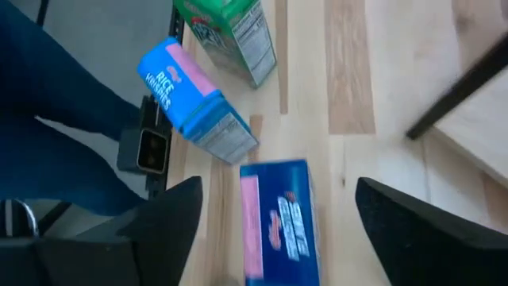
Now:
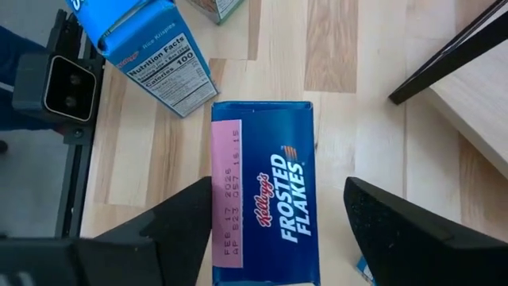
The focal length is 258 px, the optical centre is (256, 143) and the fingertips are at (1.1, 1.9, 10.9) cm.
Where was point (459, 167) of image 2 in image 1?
[484, 195]
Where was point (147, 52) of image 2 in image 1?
[207, 129]
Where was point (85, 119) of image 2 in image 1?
[160, 172]
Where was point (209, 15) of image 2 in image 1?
[247, 82]
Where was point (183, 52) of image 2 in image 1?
[231, 123]
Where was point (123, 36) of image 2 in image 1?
[193, 123]
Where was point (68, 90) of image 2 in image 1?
[150, 152]
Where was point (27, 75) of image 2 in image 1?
[127, 145]
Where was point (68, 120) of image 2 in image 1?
[150, 173]
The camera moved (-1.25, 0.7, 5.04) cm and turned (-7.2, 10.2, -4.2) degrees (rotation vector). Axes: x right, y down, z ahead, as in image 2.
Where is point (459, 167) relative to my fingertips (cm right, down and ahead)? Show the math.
Same point in image 1: (484, 195)
Lens distortion: small
Without the rotation = (484, 195) rotated by (7.2, -10.2, 4.2) degrees = (407, 170)
Disparity in x = 407 - 459 = -52 px
Pixels from centre = 407 - 256 = 151 px
Depth = (focal length * move right - pixels from centre * move ahead) / disparity = (258 * (-1.25) - 151 * 5.04) / (-52) = (-322.5 - 761.04) / (-52) = -1083.54 / (-52) = 20.8 cm
Right of the camera ~ 16.6 cm
Down from the camera ~ 1.9 cm
Offset = (right, down, depth) - fingertips = (16.6, 1.9, 20.8) - (1.1, 1.9, 10.9) = (15.5, 0.0, 9.9) cm
Would the fingertips close on that exact spot? no
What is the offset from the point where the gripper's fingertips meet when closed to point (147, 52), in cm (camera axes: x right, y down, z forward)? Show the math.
Same point in image 1: (207, 129)
Lens distortion: small
Without the rotation = (207, 129) rotated by (7.2, -10.2, 4.2) degrees = (158, 89)
Disparity in y = 89 - 52 = 37 px
Pixels from centre = 89 - 143 = -54 px
Depth = (focal length * move down - pixels from centre * move ahead) / disparity = (258 * 0.7 - (-54) * 5.04) / 37 = (180.6 - (-272.16)) / 37 = 452.76 / 37 = 12.2 cm
Right of the camera = (x - centre x) * depth / focal length = (147 - 256) * 12.2 / 258 = -5.2 cm
Down from the camera = (y - centre y) * depth / focal length = (52 - 143) * 12.2 / 258 = -4.3 cm
Offset = (right, down, depth) - fingertips = (-5.2, -4.3, 12.2) - (1.1, 1.9, 10.9) = (-6.3, -6.2, 1.3) cm
Would the fingertips close on that exact spot? no
